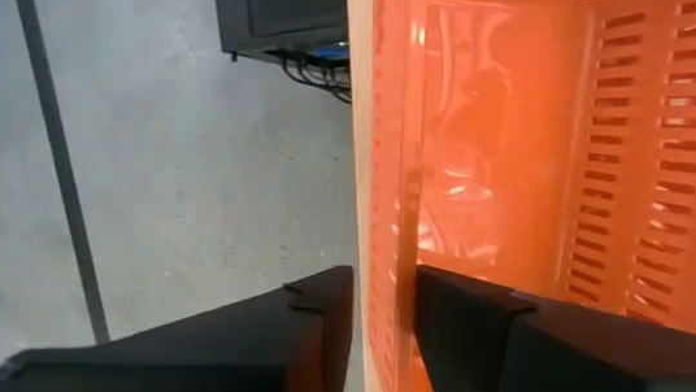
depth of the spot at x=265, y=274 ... 111.5 centimeters.
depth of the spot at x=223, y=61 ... 102.3 centimeters.
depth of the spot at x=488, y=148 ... 19.8 centimeters.
